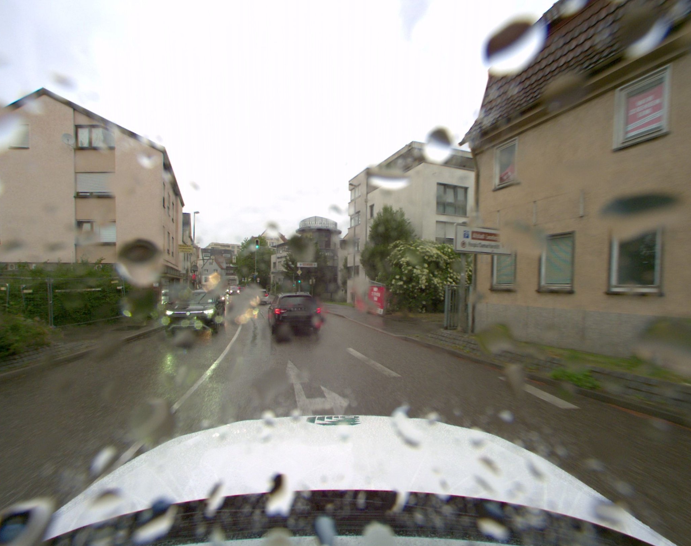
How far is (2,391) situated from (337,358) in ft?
22.1

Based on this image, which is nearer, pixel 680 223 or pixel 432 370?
pixel 432 370

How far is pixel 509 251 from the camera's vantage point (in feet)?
31.8

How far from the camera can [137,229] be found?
59.2 feet

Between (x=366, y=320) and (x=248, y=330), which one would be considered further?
(x=366, y=320)

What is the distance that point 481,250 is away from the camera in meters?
9.21

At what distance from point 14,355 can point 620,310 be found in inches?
516

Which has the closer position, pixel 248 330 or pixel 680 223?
pixel 680 223

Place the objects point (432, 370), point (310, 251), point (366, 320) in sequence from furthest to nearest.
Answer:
point (310, 251)
point (366, 320)
point (432, 370)

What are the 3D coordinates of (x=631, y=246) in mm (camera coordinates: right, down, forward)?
(6879, -594, 8272)

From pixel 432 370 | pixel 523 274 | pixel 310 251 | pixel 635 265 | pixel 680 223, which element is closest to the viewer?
pixel 432 370

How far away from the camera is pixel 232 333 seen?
38.4ft

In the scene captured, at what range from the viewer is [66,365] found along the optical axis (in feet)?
22.9

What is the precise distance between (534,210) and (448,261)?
36.2 ft

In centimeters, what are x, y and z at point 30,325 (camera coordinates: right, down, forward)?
(-698, 114, 676)

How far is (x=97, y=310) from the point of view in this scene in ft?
46.6

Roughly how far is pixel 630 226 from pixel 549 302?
8.03 ft

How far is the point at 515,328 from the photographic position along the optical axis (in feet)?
32.3

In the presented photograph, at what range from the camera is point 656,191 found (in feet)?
23.3

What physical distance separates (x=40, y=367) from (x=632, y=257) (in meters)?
13.7

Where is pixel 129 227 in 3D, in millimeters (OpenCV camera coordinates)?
(-12362, -2544, 18050)

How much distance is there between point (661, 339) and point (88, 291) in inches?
754

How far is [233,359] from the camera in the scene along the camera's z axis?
739 cm
